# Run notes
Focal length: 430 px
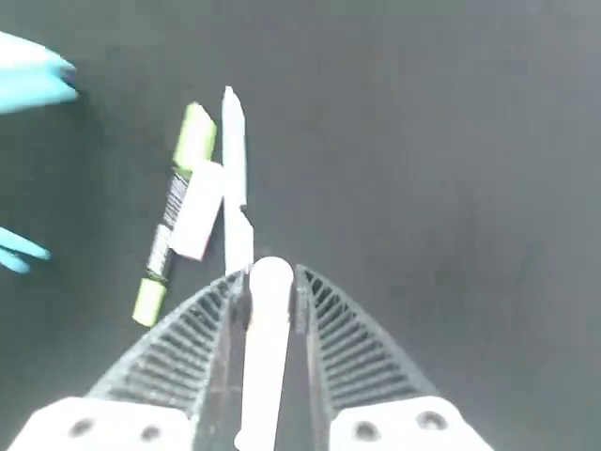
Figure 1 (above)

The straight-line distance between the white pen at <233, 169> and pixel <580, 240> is 27.7 cm.
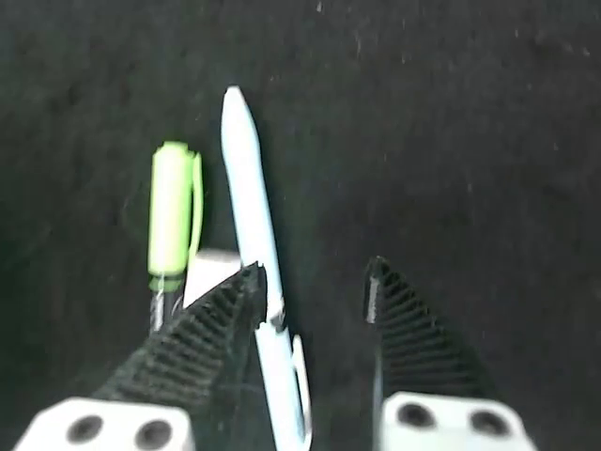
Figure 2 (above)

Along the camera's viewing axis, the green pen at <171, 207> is 14.1 cm out.
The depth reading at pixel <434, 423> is 7.6 cm.
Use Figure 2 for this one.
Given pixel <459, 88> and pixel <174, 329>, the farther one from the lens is pixel <459, 88>.
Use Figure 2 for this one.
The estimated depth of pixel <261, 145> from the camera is 14.6 cm.
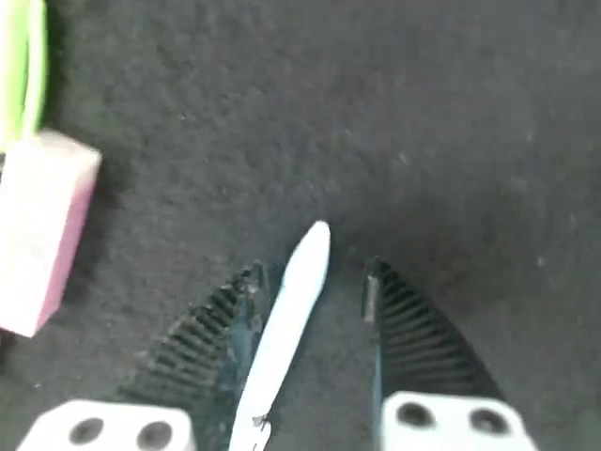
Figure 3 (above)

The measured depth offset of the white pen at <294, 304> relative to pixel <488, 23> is 3.0 cm.
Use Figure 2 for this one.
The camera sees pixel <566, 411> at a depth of 16.8 cm.
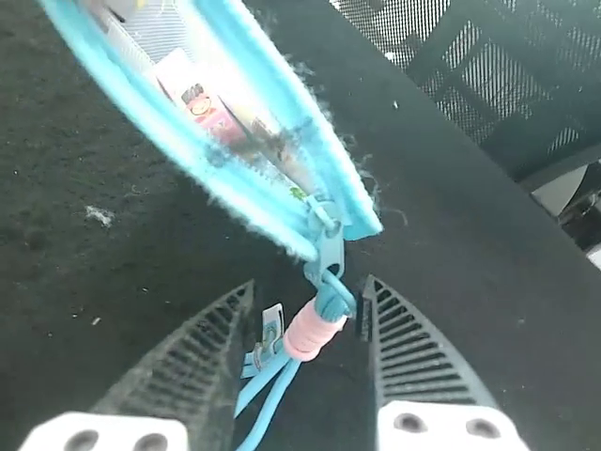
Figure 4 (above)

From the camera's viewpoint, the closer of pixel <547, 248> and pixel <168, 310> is pixel <168, 310>.
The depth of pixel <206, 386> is 9.0 cm.
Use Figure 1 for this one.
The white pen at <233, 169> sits 28.9 cm from the camera.
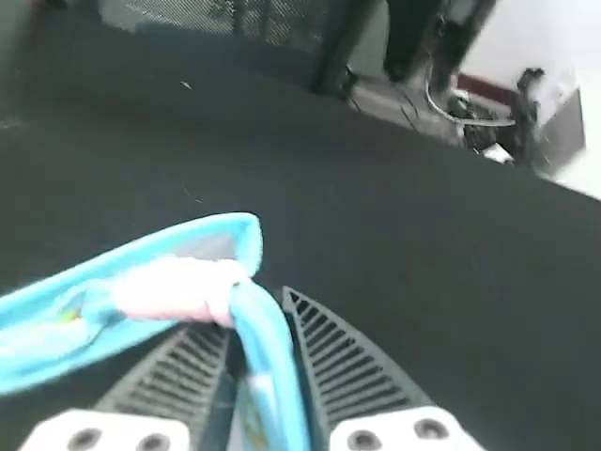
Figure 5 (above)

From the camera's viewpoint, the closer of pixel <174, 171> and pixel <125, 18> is pixel <174, 171>.
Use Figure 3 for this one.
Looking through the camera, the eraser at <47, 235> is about 11.5 cm away.
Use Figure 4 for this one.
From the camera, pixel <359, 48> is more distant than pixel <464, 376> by 35.3 cm.
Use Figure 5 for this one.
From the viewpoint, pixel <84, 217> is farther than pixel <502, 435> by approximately 5.0 cm.
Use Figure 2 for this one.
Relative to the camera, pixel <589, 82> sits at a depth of 14.0 cm.
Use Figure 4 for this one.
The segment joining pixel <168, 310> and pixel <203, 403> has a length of 15.0 cm.
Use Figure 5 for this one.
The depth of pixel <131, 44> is 49.0 cm.
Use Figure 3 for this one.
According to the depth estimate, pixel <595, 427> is 15.8 cm from the camera.
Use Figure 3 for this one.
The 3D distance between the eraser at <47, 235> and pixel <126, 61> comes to 5.1 cm.
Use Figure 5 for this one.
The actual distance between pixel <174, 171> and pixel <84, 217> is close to 8.8 cm.
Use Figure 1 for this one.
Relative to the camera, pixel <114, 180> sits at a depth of 27.4 cm.
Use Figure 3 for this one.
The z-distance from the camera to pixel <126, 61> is 10.7 cm.
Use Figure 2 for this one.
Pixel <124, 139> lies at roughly 14.5 cm from the camera.
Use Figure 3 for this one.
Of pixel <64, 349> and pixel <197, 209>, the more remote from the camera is pixel <64, 349>.
